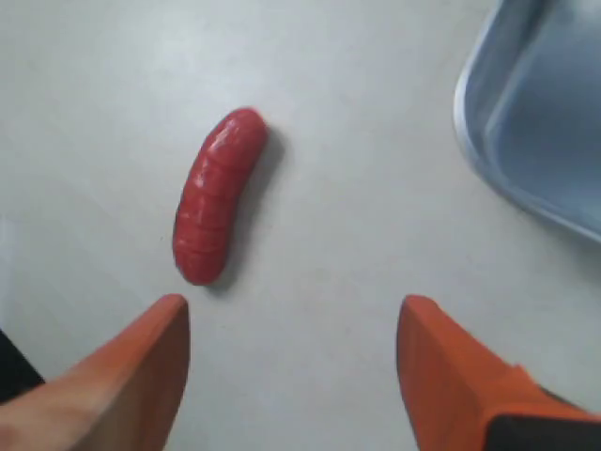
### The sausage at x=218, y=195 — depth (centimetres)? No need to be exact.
about 23 centimetres

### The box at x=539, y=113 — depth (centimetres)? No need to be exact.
about 21 centimetres

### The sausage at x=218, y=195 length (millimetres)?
about 91 millimetres

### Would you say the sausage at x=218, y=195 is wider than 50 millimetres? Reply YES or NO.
NO

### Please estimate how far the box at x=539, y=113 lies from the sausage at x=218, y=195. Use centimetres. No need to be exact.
about 16 centimetres

